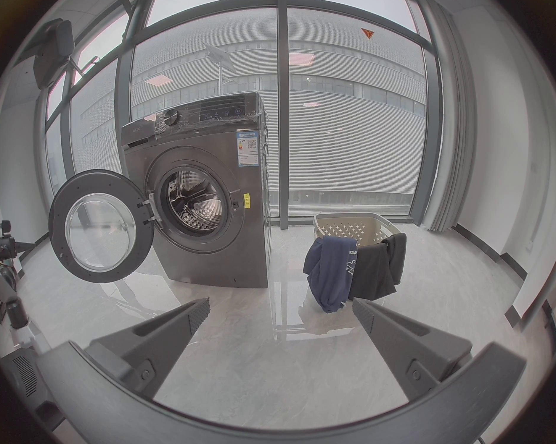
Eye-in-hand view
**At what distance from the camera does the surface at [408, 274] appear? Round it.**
77 centimeters

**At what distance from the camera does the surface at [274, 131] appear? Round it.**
105 centimeters

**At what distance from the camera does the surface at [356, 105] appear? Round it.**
100 centimeters

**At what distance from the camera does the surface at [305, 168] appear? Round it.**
125 centimeters

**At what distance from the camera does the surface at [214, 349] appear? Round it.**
47 centimeters

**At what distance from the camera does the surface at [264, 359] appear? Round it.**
45 centimeters

